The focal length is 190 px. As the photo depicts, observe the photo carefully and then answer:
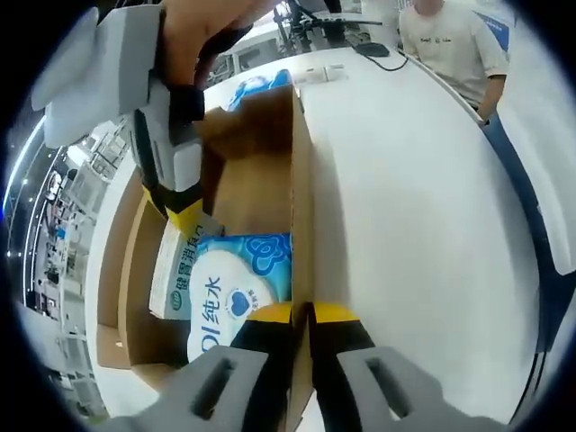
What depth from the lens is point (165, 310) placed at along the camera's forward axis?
123 mm

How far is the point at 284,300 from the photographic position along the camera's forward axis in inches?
4.61

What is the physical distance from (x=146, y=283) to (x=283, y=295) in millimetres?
138

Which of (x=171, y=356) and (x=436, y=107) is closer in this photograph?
(x=171, y=356)

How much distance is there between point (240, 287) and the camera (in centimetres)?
11.8

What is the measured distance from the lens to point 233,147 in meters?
0.24

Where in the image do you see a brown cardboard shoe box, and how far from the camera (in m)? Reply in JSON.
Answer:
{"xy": [256, 180], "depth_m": 0.233}

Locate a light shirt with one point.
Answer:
[445, 40]

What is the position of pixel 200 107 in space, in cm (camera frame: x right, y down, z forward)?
(-5.8, -6.7, 8.7)

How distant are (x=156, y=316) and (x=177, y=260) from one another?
62 mm

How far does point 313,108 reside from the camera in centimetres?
27.2

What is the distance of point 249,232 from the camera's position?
204 millimetres

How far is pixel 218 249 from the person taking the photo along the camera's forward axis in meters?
0.14

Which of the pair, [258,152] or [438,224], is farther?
[258,152]

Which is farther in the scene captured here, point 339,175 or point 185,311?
point 339,175

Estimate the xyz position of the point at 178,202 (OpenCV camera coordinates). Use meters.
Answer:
(-0.083, -0.012, 0.113)

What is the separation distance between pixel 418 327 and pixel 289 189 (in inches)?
7.70

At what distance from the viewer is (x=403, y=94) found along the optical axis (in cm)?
24.1

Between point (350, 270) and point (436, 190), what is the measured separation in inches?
5.07

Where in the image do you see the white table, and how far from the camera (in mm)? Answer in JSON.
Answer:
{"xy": [423, 234], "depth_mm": 154}
